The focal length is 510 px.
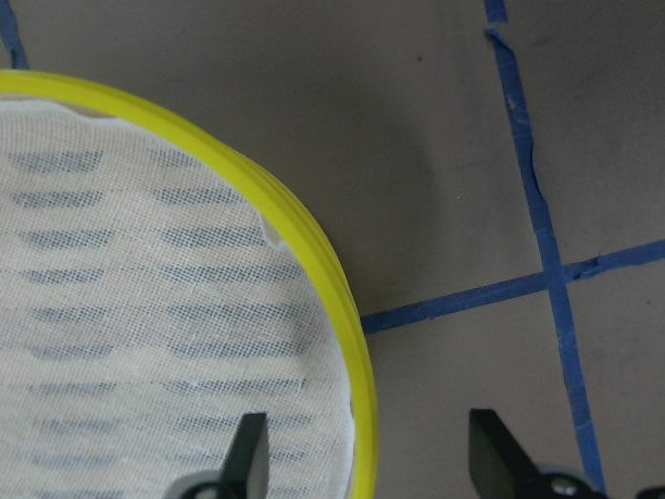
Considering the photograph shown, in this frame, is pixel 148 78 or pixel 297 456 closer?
pixel 297 456

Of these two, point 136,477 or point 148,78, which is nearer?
point 136,477

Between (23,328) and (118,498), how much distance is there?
0.07 m

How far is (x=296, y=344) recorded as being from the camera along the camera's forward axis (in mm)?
180

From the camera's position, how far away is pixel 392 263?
0.27m

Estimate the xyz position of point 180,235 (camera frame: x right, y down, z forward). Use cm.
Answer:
(-5.3, -0.5, 17.7)

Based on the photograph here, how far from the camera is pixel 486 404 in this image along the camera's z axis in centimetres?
27.4

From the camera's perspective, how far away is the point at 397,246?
26.6 centimetres

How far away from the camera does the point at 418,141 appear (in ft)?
0.86

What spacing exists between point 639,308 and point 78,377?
0.27 meters

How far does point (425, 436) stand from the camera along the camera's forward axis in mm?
275

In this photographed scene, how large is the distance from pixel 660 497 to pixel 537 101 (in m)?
0.21

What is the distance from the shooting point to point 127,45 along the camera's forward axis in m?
0.26

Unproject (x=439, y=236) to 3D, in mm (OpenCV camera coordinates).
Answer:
(56, -7, 266)

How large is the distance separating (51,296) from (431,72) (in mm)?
201

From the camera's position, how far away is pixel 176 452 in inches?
7.29

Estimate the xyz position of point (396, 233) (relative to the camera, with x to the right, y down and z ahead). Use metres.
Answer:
(0.033, -0.009, 0.265)

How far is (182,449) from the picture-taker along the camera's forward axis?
185 millimetres

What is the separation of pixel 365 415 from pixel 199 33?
0.21 m

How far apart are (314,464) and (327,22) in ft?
0.68

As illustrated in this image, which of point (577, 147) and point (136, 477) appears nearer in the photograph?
point (136, 477)
